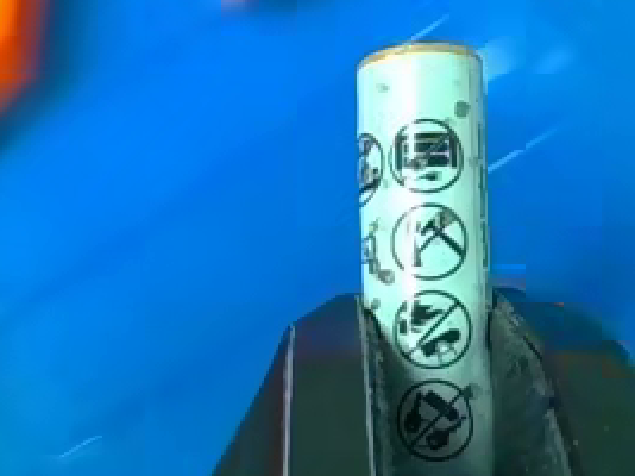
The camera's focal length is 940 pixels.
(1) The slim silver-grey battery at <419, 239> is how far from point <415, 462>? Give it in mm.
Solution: About 22 mm.
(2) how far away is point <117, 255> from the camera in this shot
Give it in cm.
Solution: About 15.6 cm.
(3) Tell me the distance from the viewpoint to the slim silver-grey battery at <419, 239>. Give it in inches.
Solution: About 3.7 in.
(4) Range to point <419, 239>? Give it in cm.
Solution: About 9.3 cm.
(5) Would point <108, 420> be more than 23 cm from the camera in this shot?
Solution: No.
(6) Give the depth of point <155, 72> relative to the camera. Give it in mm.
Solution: About 170 mm.
